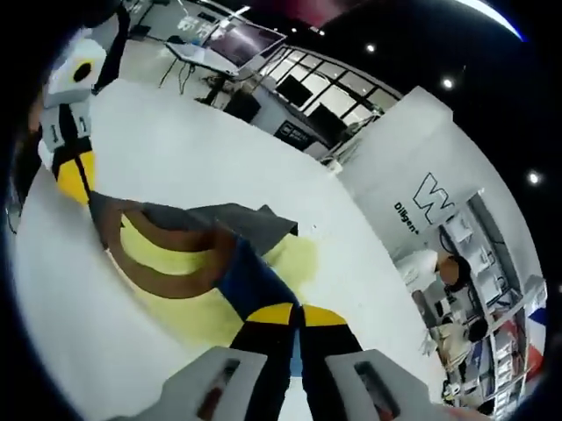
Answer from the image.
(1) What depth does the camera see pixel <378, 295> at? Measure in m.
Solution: 0.502 m
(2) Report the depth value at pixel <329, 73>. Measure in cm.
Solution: 345.2 cm
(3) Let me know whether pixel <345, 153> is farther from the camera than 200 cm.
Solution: yes
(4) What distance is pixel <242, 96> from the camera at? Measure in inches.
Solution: 87.0 in
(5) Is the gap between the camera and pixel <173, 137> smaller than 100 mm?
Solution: no
